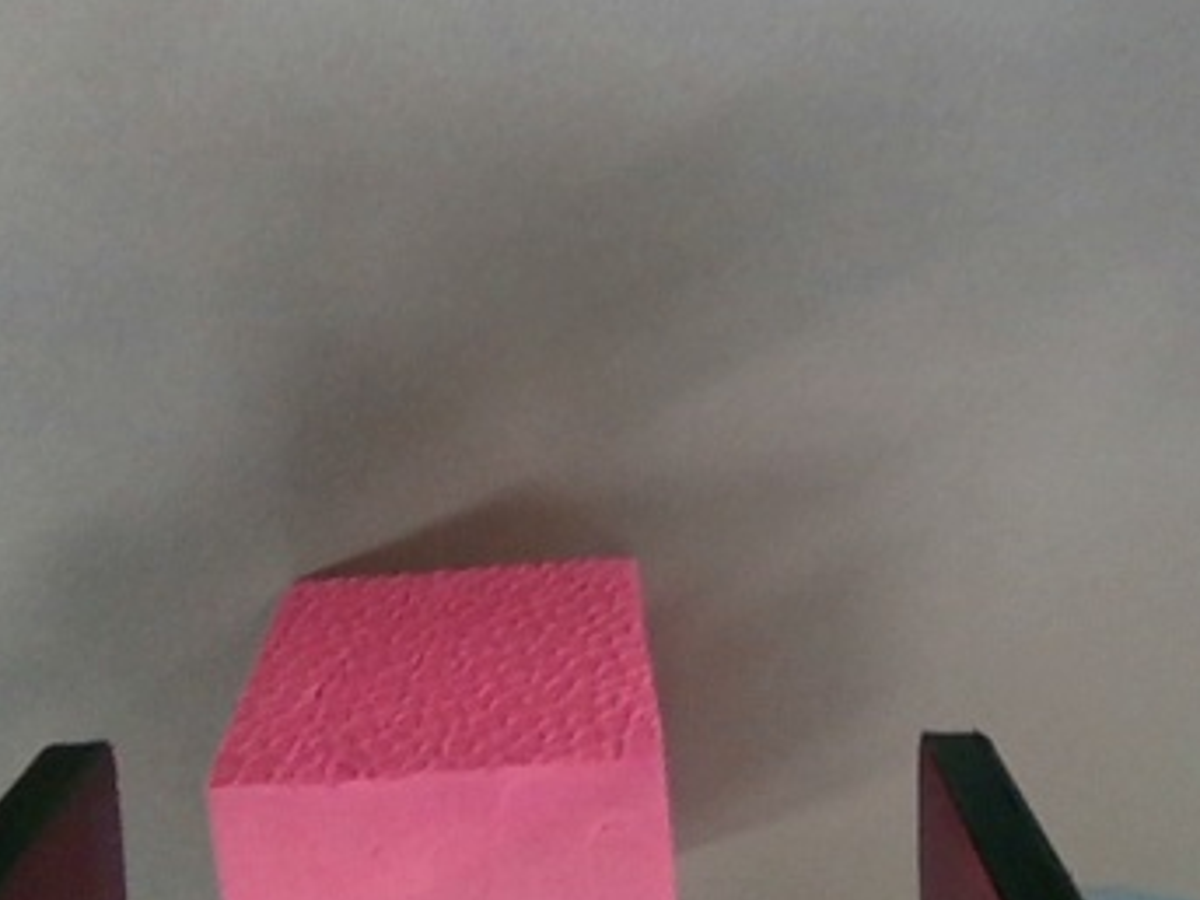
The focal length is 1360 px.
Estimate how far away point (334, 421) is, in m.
0.22
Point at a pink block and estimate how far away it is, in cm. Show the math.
Position in the image: (442, 821)
Endpoints: (218, 861), (671, 828)
Size in pixels = sqrt((671 - 218)^2 + (861 - 828)^2) = 454 px
True size: about 6.0 cm
Depth = focal length * true size / size in pixels = 1360 * 6.0 / 454 = 18.0 cm
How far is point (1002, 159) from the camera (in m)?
0.22
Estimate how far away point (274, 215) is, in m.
0.21
